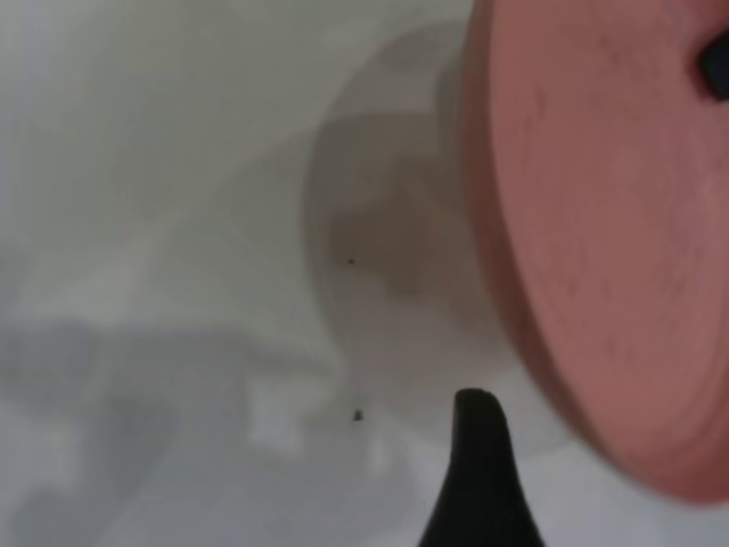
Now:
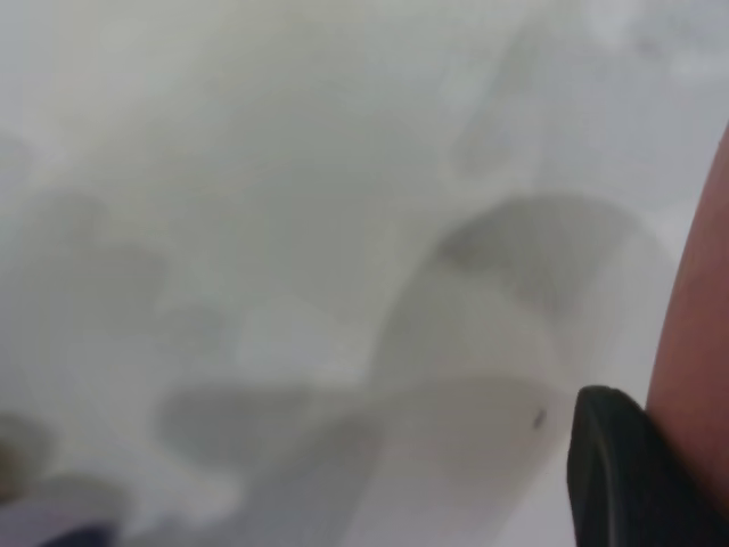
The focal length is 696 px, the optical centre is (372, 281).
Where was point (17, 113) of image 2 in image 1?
out of view
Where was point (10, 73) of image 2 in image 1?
out of view
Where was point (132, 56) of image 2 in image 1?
out of view
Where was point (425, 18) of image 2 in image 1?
out of view
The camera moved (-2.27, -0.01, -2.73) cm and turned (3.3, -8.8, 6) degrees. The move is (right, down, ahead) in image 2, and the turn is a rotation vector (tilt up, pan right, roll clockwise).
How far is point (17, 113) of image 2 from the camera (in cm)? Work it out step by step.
In image 1: out of view, so can't triangulate
Depth by eye ~ 28.9 cm
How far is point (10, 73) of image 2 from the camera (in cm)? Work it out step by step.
In image 1: out of view, so can't triangulate
Depth by eye ~ 29.2 cm
